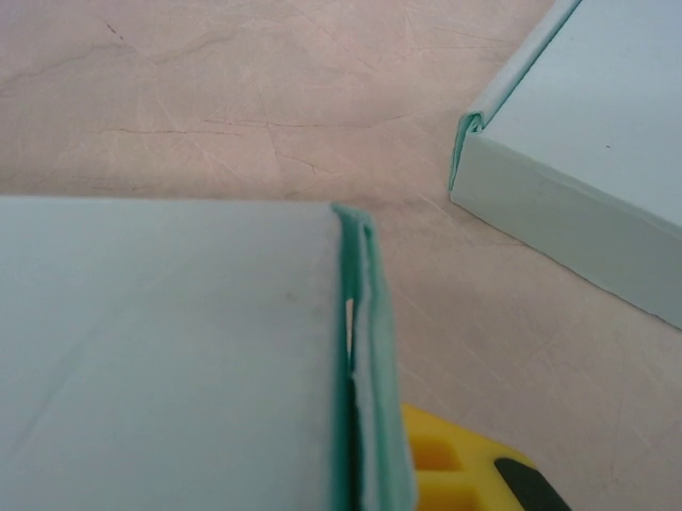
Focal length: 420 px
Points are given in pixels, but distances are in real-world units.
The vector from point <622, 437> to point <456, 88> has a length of 145 mm.
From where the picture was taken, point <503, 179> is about 131 mm away.
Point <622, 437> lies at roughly 121 mm from the camera.
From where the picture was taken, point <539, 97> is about 126 mm away.
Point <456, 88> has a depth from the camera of 185 mm.
